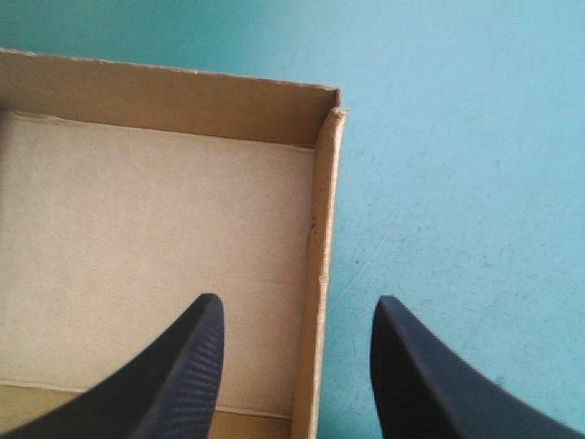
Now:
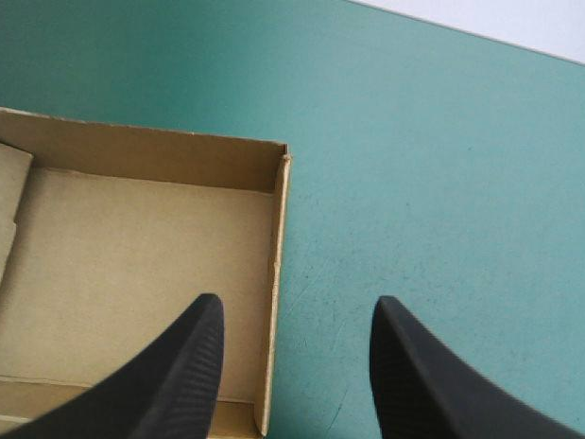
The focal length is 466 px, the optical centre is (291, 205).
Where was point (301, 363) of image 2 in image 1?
[348, 371]
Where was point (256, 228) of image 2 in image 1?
[291, 196]
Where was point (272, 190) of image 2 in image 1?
[313, 145]
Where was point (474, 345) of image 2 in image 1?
[572, 354]
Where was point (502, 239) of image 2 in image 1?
out of view
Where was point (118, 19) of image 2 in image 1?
out of view
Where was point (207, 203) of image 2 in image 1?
[227, 162]
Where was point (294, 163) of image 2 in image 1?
[343, 105]
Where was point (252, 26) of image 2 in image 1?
out of view
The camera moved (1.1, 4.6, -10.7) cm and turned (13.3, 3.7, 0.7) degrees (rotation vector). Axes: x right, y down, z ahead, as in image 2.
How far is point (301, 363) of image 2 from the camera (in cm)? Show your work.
Same point in image 1: (348, 371)
Lens distortion: small
Without the rotation = (348, 371) rotated by (-13.3, -3.7, -0.7) degrees = (326, 504)
Disparity in y = 504 - 363 = 141 px
Pixels from centre = 504 - 205 = 299 px
Depth = (focal length * move down - pixels from centre * move ahead) / disparity = (466 * 4.6 - 299 * (-10.7)) / 141 = (2143.6 - (-3199.3)) / 141 = 5342.9 / 141 = 37.9 cm
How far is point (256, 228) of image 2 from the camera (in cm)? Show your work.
Same point in image 1: (291, 196)
Lens distortion: small
Without the rotation = (291, 196) rotated by (-13.3, -3.7, -0.7) degrees = (261, 306)
Disparity in y = 306 - 228 = 78 px
Pixels from centre = 306 - 205 = 101 px
Depth = (focal length * move down - pixels from centre * move ahead) / disparity = (466 * 4.6 - 101 * (-10.7)) / 78 = (2143.6 - (-1080.7)) / 78 = 3224.3 / 78 = 41.3 cm
